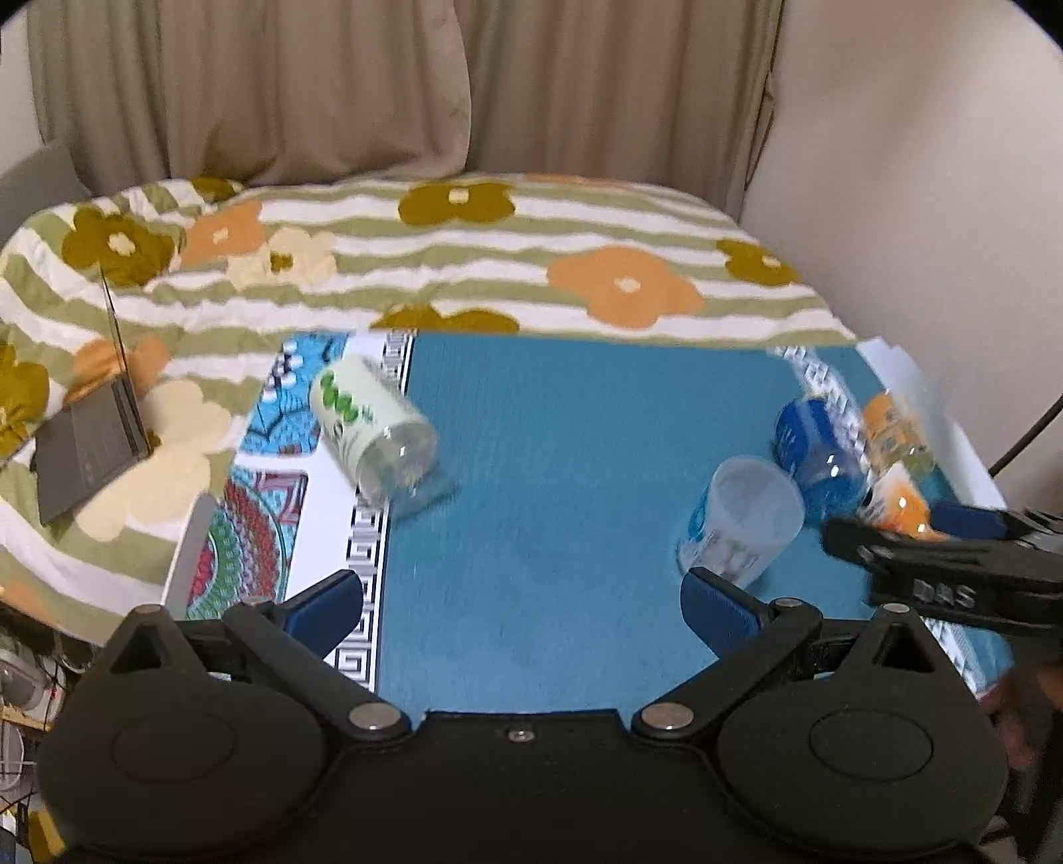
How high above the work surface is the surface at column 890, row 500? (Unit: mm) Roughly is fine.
49 mm
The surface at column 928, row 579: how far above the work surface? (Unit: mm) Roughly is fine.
167 mm
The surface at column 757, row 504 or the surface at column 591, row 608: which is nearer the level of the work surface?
The surface at column 591, row 608
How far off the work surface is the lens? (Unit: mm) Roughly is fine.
284 mm
